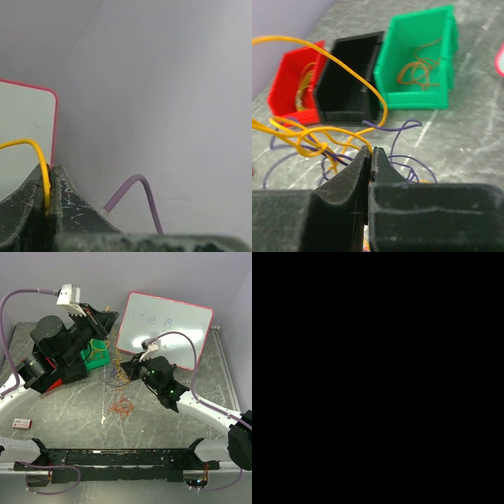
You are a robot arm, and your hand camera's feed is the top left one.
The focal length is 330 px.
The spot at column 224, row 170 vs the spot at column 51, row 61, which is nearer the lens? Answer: The spot at column 224, row 170.
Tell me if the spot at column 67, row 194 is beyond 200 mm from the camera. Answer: No.
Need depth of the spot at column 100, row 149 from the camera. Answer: 875 mm.
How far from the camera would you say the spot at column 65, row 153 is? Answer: 944 mm.
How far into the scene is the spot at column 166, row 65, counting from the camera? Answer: 758 mm.
